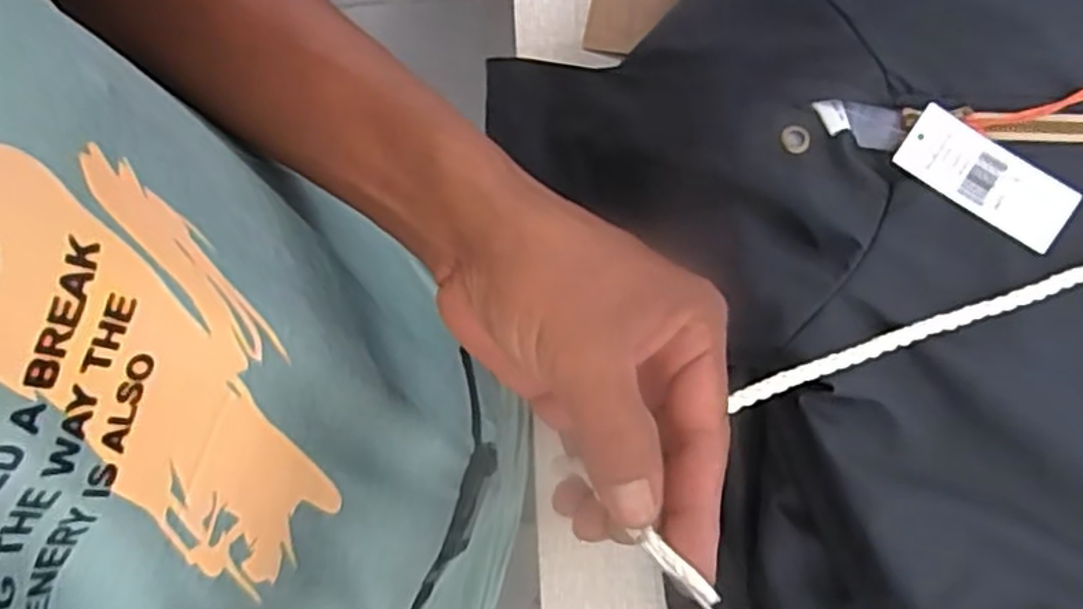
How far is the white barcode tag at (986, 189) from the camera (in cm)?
37.1
